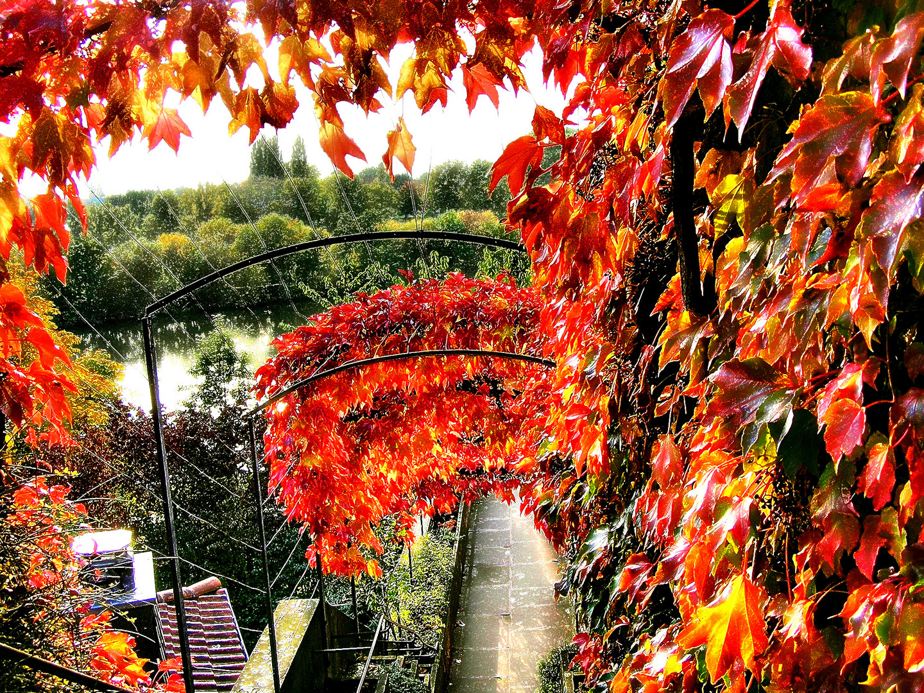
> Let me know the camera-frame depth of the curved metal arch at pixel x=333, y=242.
354cm.
